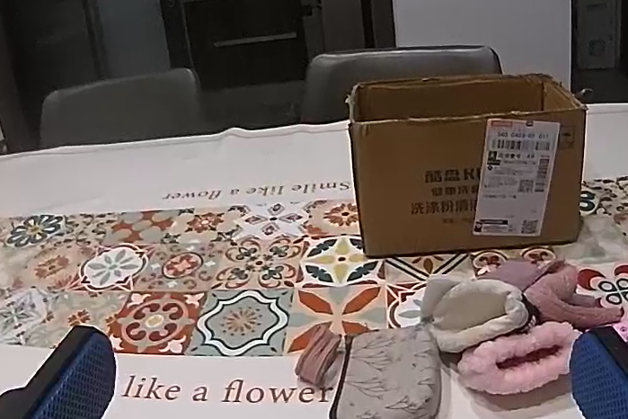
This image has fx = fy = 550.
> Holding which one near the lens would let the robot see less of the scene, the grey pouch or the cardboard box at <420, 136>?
The cardboard box
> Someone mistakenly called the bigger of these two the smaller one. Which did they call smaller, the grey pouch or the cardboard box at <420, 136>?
The cardboard box
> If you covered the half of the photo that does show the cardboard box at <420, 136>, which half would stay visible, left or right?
Left
